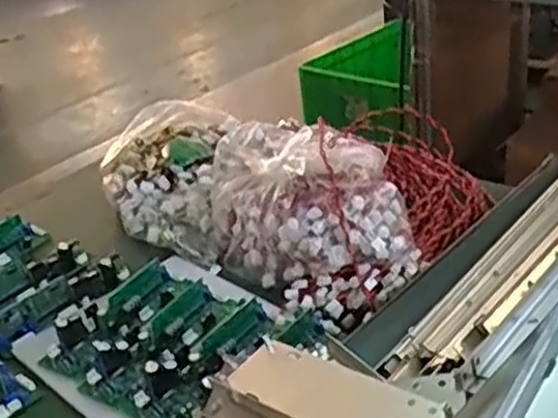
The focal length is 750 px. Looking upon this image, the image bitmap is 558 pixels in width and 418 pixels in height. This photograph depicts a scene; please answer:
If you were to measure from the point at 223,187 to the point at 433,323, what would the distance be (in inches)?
14.41

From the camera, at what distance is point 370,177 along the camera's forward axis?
0.862 meters

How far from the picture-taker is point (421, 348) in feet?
1.972

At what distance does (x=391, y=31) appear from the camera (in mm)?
2666

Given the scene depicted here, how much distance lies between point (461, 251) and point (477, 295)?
113mm

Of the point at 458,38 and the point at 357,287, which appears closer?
the point at 357,287

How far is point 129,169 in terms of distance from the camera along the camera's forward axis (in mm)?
1013

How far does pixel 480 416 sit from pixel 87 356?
0.449m

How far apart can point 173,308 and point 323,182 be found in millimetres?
210

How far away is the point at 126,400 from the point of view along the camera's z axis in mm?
697

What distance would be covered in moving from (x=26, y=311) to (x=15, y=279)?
8.9 centimetres

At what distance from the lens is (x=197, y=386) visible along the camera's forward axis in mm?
696

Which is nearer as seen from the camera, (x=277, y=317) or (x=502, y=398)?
(x=502, y=398)

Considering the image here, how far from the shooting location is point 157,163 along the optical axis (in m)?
1.024

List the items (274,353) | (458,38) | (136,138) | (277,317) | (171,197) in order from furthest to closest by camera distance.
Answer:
(458,38) → (136,138) → (171,197) → (277,317) → (274,353)

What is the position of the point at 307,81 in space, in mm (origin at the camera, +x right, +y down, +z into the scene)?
(92, -403, 2370)

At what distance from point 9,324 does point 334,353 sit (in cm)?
38.0

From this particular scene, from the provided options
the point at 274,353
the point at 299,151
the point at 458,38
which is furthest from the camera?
the point at 458,38

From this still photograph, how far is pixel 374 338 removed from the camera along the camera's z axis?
65.2cm

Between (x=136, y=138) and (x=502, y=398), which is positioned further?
(x=136, y=138)

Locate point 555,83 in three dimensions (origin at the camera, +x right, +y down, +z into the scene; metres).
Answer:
(0.773, -0.352, 2.073)

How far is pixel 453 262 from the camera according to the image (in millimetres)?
733

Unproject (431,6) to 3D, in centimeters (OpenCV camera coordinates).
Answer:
(40.1, -53.3, 196.4)
